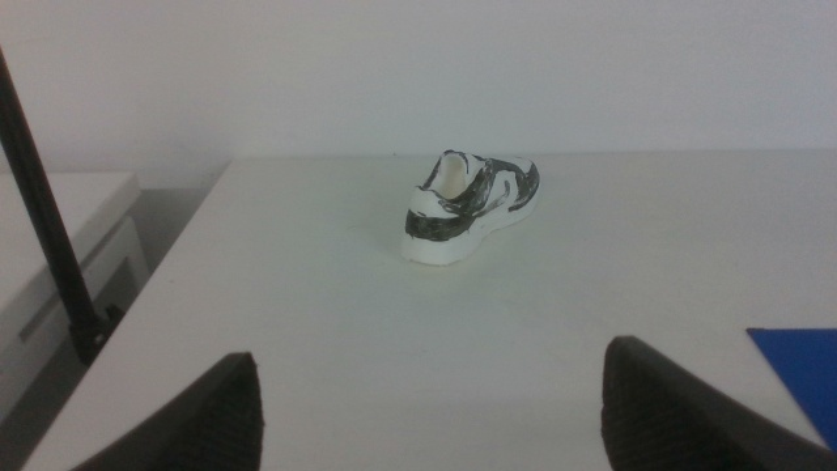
left or right from the fingertips to the black pole @ (x=47, y=215) = Left
the shoe @ (x=467, y=207) forward offset from the gripper tips along the tool axis = 315 mm
the black pole @ (x=47, y=215) distance along gripper axis = 292 mm
